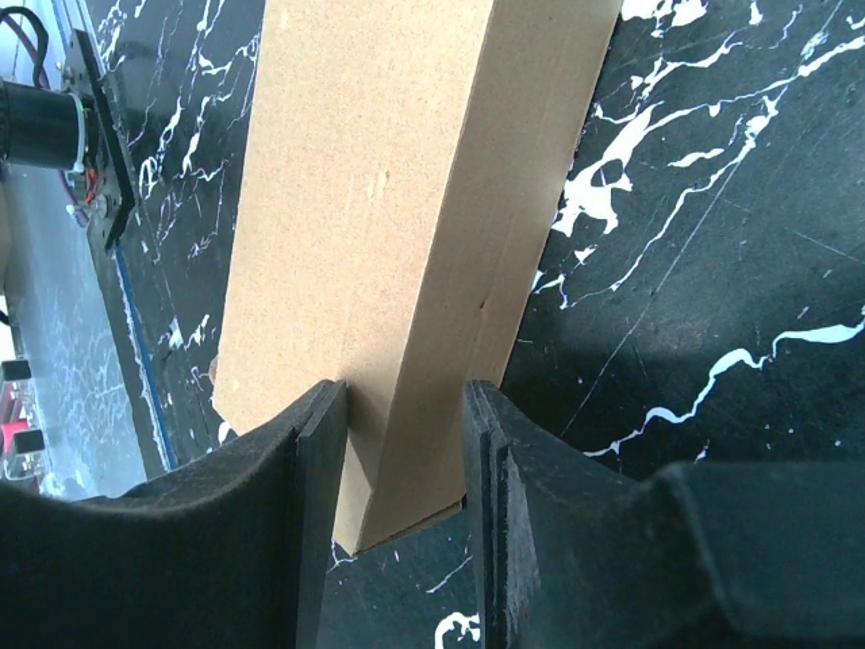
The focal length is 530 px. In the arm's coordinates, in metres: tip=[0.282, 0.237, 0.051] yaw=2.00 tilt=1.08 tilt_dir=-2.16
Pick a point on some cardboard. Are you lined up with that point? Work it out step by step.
Cardboard: pixel (415, 125)
Where the gripper would land if it went straight down: (404, 389)
Error right in the image ≈ 0.020 m
Error up in the image ≈ 0.065 m
Image right, in the arm's axes = (cos(yaw), sin(yaw)) = (cos(2.00), sin(2.00)) = (-0.416, 0.909)
Image up, in the arm's axes = (-sin(yaw), cos(yaw)) = (-0.909, -0.416)
Move = error right × image right + error up × image up = 0.020 × (-0.416, 0.909) + 0.065 × (-0.909, -0.416) = (-0.067, -0.009) m
Target = tip + move = (0.282, 0.237) + (-0.067, -0.009) = (0.215, 0.228) m
Length of the move = √((-0.067)² + (-0.009)²) = 0.068 m
Lined up (within 0.02 m)? 0.068 ≥ 0.02, so no
